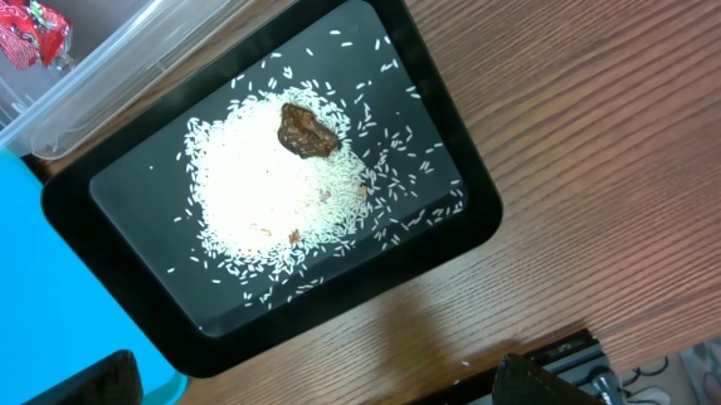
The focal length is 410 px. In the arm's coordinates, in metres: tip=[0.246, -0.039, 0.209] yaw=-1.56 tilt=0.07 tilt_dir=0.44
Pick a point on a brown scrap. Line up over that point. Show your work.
Brown scrap: pixel (306, 136)
Spot straight below the gripper: (325, 168)
Gap right in the picture ≈ -0.015 m
Gap up in the picture ≈ 0.023 m
Picture right, in the arm's axes = (cos(yaw), sin(yaw)) = (cos(-1.56), sin(-1.56)) = (0.011, -1.000)
Picture up, in the arm's axes = (-sin(yaw), cos(yaw)) = (1.000, 0.011)
Move = gap right * picture right + gap up * picture up = -0.015 * (0.011, -1.000) + 0.023 * (1.000, 0.011) = (0.023, 0.015) m
Goal = tip + move = (0.246, -0.039) + (0.023, 0.015) = (0.269, -0.024) m
Distance to move = sqrt(0.023^2 + 0.015^2) = 0.027 m
Lined up to begin with (within 0.02 m)? 0.027 >= 0.02, so no
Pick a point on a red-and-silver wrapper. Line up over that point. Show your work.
Red-and-silver wrapper: pixel (32, 30)
Spot straight below the gripper: (325, 168)
Gap right in the picture ≈ -0.167 m
Gap up in the picture ≈ 0.087 m
Picture right, in the arm's axes = (cos(yaw), sin(yaw)) = (cos(-1.56), sin(-1.56)) = (0.011, -1.000)
Picture up, in the arm's axes = (-sin(yaw), cos(yaw)) = (1.000, 0.011)
Move = gap right * picture right + gap up * picture up = -0.167 * (0.011, -1.000) + 0.087 * (1.000, 0.011) = (0.085, 0.168) m
Goal = tip + move = (0.246, -0.039) + (0.085, 0.168) = (0.331, 0.129) m
Distance to move = sqrt(0.085^2 + 0.168^2) = 0.188 m
Lined up to begin with (within 0.02 m)? 0.188 >= 0.02, so no
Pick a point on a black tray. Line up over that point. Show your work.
Black tray: pixel (112, 201)
Spot straight below the gripper: (325, 168)
Gap right in the picture ≈ -0.166 m
Gap up in the picture ≈ -0.030 m
Picture right, in the arm's axes = (cos(yaw), sin(yaw)) = (cos(-1.56), sin(-1.56)) = (0.011, -1.000)
Picture up, in the arm's axes = (-sin(yaw), cos(yaw)) = (1.000, 0.011)
Move = gap right * picture right + gap up * picture up = -0.166 * (0.011, -1.000) + (-0.030) * (1.000, 0.011) = (-0.032, 0.166) m
Goal = tip + move = (0.246, -0.039) + (-0.032, 0.166) = (0.214, 0.127) m
Distance to move = sqrt((-0.032)^2 + 0.166^2) = 0.169 m
Lined up to begin with (within 0.02 m)? 0.169 >= 0.02, so no
